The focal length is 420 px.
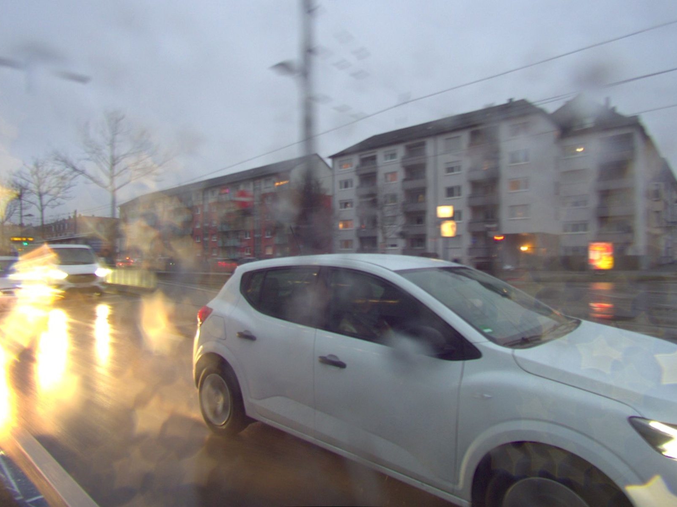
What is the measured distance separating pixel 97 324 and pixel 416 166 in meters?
40.4

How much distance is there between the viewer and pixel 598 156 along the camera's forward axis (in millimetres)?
42624

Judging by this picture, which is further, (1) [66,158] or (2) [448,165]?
(2) [448,165]

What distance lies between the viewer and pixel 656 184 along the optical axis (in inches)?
2024

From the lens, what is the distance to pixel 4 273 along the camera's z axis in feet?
37.4

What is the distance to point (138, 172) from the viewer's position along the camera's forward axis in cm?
2170

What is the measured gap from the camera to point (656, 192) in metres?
51.6

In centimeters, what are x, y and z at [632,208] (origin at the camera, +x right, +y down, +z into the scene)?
(2830, -422, 4084)

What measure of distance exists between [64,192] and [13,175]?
3177mm

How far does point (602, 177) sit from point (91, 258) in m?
47.1

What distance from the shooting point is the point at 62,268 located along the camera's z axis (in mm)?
15275

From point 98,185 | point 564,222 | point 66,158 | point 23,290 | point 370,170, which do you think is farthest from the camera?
point 370,170

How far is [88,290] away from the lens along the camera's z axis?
611 inches

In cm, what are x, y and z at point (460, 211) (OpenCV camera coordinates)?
(1321, -443, 4594)

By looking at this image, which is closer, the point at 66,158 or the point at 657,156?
the point at 66,158

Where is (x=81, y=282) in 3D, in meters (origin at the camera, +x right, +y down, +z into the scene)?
(-9.49, 1.03, 15.48)

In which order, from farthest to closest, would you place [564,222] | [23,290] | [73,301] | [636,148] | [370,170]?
[370,170] → [564,222] → [636,148] → [73,301] → [23,290]

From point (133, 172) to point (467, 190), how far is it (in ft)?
112

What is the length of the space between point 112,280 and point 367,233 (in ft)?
121

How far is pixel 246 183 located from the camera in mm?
70959

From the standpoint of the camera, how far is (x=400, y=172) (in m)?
50.8

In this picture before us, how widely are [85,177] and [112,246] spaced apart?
343 cm

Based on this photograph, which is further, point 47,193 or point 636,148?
point 636,148
